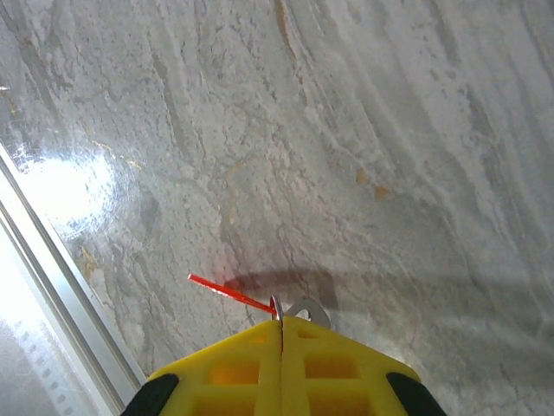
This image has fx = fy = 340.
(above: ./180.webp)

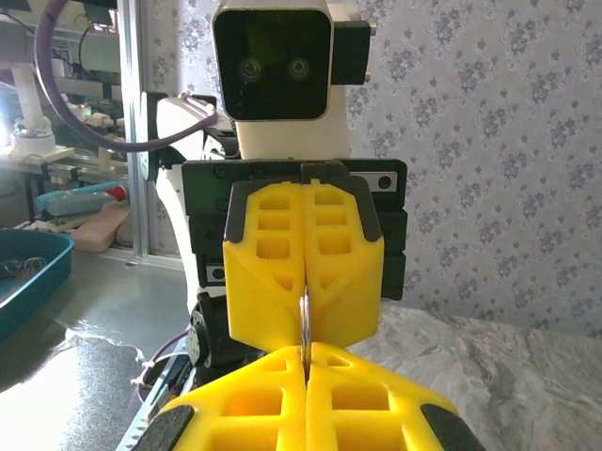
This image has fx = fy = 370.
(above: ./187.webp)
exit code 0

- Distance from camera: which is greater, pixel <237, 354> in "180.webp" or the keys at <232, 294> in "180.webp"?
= keys at <232, 294> in "180.webp"
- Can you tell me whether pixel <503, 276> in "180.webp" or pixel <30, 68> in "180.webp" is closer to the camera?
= pixel <503, 276> in "180.webp"
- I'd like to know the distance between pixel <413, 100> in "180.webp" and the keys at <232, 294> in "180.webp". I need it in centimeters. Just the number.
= 9.8
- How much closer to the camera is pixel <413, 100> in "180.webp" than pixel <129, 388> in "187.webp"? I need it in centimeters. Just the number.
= 36.8
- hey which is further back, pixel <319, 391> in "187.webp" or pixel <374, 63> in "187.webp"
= pixel <374, 63> in "187.webp"
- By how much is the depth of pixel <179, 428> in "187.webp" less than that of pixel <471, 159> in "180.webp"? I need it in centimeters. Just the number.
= 3.1
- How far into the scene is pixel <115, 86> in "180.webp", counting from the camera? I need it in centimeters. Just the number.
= 15.0
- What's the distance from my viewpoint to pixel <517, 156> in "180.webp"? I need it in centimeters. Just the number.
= 8.5
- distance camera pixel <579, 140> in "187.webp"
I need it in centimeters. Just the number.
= 61.6
